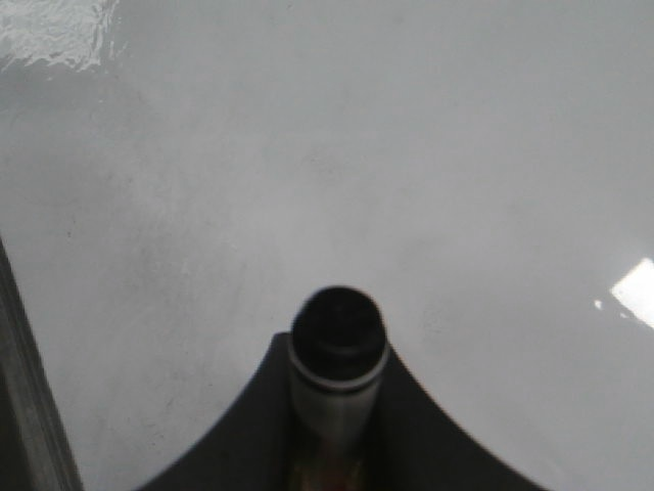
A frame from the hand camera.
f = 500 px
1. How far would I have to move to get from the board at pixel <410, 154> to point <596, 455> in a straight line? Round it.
The direct distance between the board at pixel <410, 154> and point <596, 455> works out to 5 inches.
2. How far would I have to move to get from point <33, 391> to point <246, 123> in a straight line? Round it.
The direct distance between point <33, 391> and point <246, 123> works out to 6 inches.
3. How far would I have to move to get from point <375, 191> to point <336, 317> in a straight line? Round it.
The direct distance between point <375, 191> and point <336, 317> works out to 6 inches.
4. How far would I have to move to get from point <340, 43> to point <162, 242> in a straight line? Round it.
The direct distance between point <340, 43> and point <162, 242> works out to 5 inches.
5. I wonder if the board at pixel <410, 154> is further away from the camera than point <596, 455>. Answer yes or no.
yes
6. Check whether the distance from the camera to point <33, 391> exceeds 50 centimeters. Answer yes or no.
no
